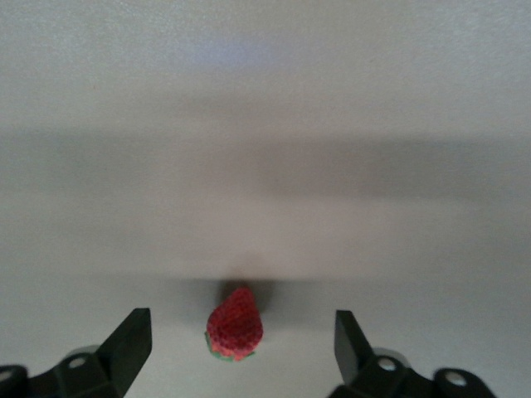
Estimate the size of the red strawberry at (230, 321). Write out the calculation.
True size ≈ 3.1 cm
Edges: (224, 301), (243, 358)
Apparent size = sqrt((243 - 224)^2 + (358 - 301)^2) = 60 px
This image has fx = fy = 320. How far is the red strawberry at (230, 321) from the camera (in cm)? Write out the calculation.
Distance from the camera = focal length * true size / apparent size = 320 * 3.1 / 60 = 16.5 cm
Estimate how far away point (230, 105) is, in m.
0.15
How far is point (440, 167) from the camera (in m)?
0.16
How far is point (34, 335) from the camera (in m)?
0.20
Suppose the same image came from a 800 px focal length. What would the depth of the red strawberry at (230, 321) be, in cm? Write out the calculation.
Distance from the camera = focal length * true size / apparent size = 800 * 3.1 / 60 = 41.3 cm
